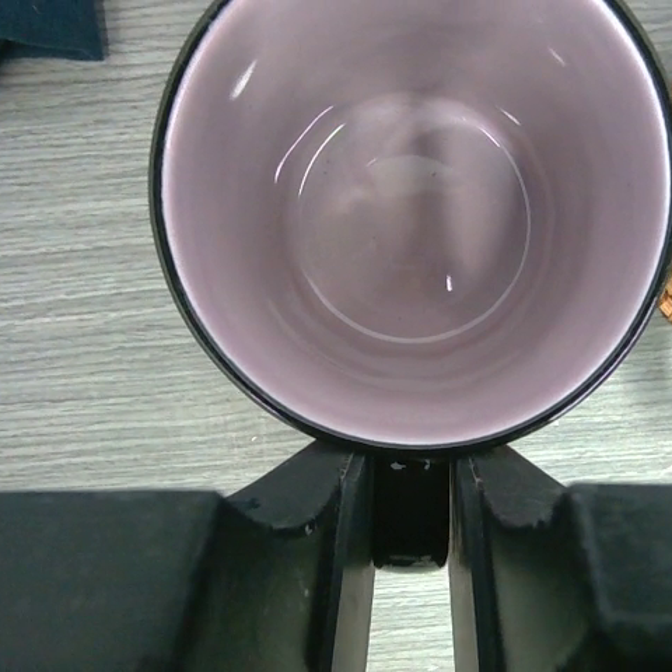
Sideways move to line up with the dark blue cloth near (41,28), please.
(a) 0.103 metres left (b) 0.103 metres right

(a) 0.103 metres left

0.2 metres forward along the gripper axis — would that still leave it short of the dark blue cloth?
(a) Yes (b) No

(b) No

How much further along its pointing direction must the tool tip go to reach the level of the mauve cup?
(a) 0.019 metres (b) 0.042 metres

(b) 0.042 metres

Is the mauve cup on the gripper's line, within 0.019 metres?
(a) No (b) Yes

(a) No

